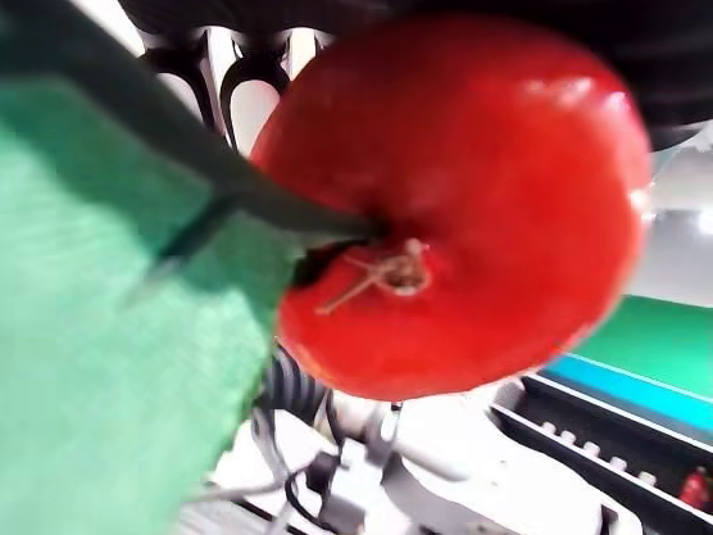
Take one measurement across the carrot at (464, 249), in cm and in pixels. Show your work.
True size ≈ 5.8 cm
Opposite edges: (431, 17), (484, 384)
Size in pixels = √((484 - 431)² + (384 - 17)²) = 371 px
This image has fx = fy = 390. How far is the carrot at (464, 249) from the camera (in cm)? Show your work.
Distance from the camera = focal length × true size / size in pixels = 390 × 5.8 / 371 = 6.1 cm
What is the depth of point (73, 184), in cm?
4.7
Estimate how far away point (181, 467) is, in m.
0.060
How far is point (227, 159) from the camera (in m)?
0.054
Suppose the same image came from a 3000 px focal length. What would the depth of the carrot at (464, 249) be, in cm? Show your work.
Distance from the camera = focal length × true size / size in pixels = 3000 × 5.8 / 371 = 46.9 cm
